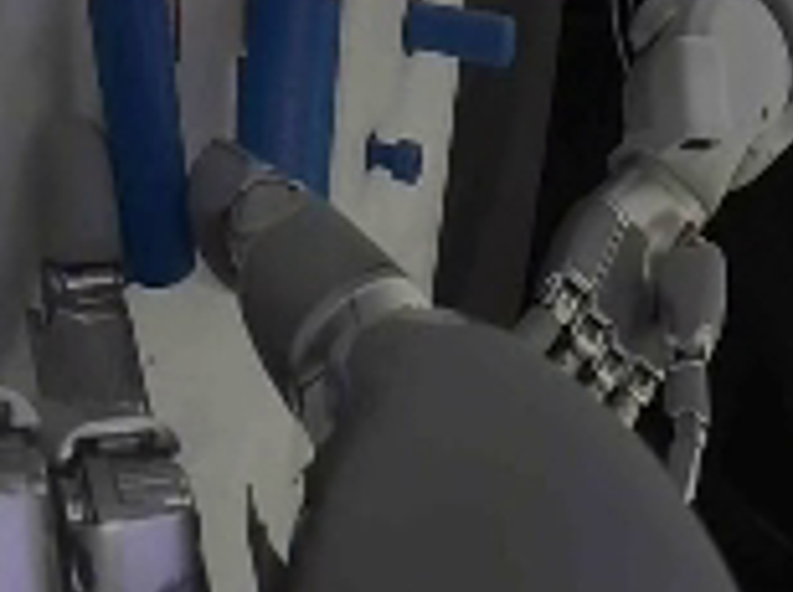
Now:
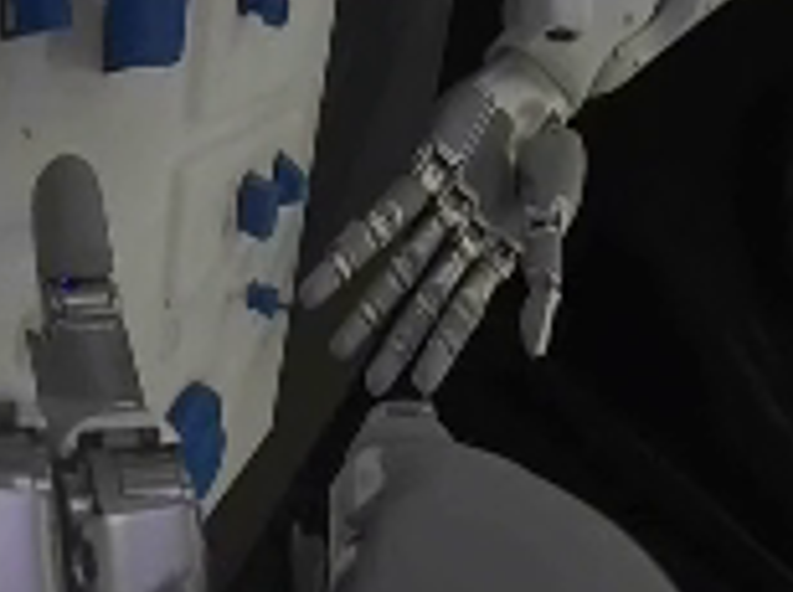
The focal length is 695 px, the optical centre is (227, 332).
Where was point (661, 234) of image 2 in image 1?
[779, 301]
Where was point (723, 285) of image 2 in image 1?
out of view
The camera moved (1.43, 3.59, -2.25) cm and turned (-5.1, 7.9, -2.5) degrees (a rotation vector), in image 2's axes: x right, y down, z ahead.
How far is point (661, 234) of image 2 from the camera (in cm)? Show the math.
Same point in image 1: (779, 301)
Lens distortion: too large to triangulate
Depth by eye ~ 86.9 cm
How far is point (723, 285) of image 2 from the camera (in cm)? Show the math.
Same point in image 1: out of view, so can't triangulate
Depth by eye ~ 83.2 cm
